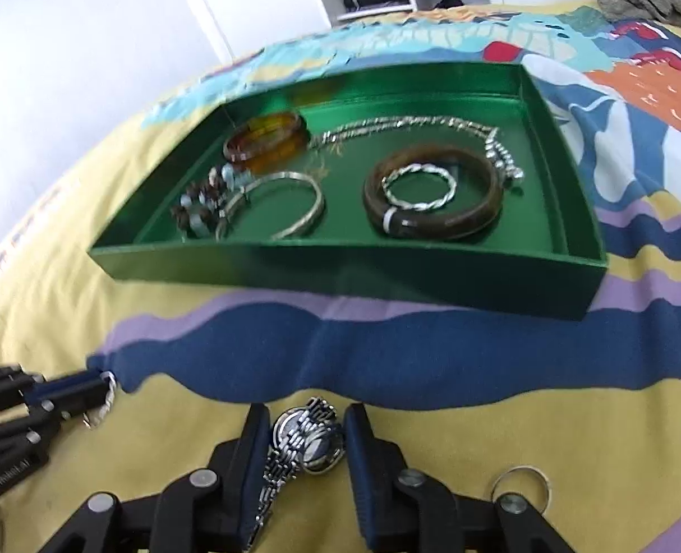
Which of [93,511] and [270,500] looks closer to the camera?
[93,511]

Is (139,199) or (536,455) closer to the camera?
(536,455)

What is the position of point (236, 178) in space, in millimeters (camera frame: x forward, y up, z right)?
(238, 73, -74)

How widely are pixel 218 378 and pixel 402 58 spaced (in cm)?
39.6

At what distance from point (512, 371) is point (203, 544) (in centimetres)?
11.0

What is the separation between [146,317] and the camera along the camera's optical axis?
0.590 ft

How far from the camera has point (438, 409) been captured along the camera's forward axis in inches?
4.30

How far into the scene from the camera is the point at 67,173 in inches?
27.57

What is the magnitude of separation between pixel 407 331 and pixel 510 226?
2.98 inches

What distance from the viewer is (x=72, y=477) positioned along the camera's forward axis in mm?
125

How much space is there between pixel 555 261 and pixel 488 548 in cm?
8.7

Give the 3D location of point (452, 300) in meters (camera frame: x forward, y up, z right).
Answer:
(0.130, -0.008, 0.044)

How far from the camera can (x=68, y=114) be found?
125.3 cm

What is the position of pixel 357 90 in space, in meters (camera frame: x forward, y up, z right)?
(0.282, 0.171, 0.018)

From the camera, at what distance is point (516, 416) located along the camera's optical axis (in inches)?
3.87

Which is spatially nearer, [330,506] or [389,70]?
[330,506]

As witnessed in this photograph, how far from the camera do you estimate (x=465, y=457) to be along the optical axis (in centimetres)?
9.5

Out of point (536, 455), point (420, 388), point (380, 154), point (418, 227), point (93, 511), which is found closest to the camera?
point (93, 511)

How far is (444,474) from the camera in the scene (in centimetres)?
9.4

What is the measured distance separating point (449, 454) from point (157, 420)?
0.417ft

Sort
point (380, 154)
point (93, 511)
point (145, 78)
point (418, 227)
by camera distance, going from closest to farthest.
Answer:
1. point (93, 511)
2. point (418, 227)
3. point (380, 154)
4. point (145, 78)

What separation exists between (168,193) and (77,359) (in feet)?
0.530

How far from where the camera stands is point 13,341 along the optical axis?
0.751 feet
